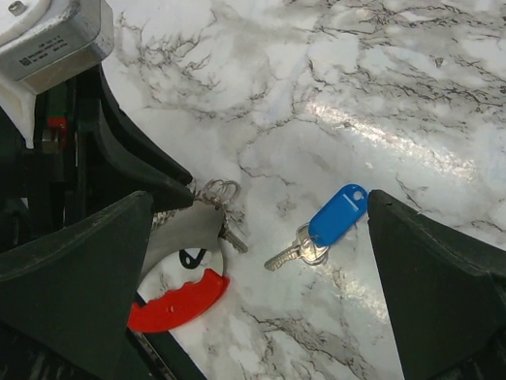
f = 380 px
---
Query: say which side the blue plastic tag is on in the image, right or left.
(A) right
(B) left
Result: A
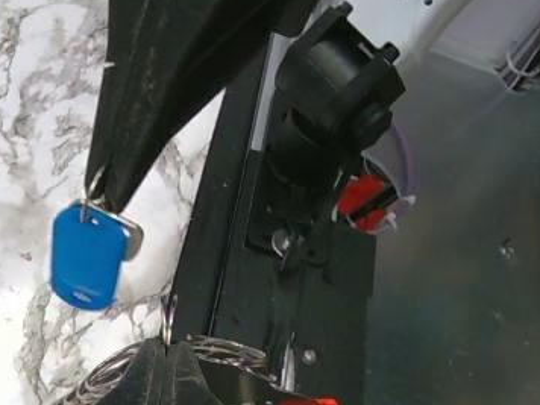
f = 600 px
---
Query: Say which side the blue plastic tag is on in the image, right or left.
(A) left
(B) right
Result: A
